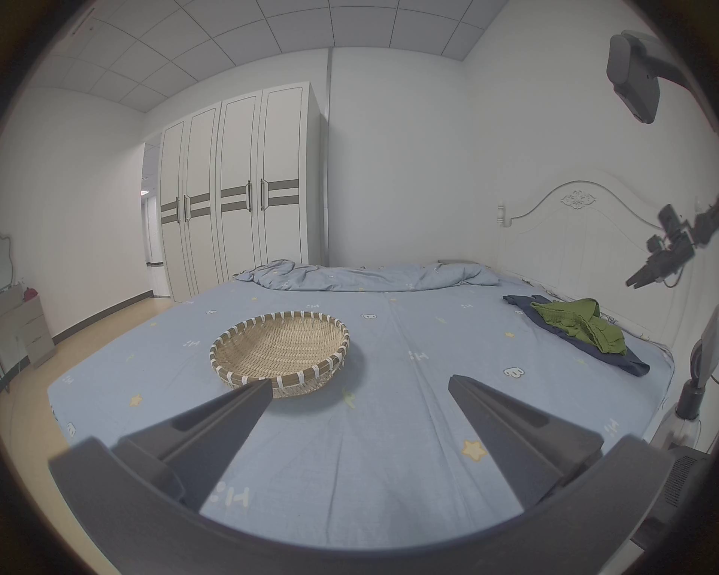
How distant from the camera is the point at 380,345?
47.7cm

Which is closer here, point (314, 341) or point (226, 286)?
point (314, 341)

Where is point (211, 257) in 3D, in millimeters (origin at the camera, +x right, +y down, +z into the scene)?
(-1276, -256, 1404)

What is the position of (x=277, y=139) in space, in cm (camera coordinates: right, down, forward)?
(-61.8, -111.0, 116.5)

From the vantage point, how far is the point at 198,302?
732 millimetres

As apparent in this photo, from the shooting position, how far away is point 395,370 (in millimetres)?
384

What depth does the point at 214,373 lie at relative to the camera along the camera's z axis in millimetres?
334

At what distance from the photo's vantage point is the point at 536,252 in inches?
38.07

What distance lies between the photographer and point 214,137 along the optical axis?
1109 millimetres

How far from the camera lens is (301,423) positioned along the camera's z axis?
0.833ft

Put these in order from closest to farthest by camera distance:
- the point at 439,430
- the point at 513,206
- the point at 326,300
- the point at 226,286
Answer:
the point at 439,430 < the point at 326,300 < the point at 226,286 < the point at 513,206

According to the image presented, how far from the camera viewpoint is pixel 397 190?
1766 millimetres

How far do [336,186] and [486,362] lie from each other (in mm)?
1866

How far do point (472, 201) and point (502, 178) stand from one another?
55.2 cm

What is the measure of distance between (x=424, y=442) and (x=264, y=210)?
158.2 centimetres

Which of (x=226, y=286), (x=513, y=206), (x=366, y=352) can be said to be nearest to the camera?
(x=366, y=352)

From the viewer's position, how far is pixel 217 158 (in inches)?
46.08

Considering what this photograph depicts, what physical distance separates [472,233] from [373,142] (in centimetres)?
138.1

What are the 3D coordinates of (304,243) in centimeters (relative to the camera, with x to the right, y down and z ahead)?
(-41.7, -32.8, 140.6)

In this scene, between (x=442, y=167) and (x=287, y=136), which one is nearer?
(x=287, y=136)

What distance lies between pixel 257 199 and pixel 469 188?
2.013m

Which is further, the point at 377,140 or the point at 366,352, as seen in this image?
the point at 377,140

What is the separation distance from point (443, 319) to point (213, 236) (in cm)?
176.4
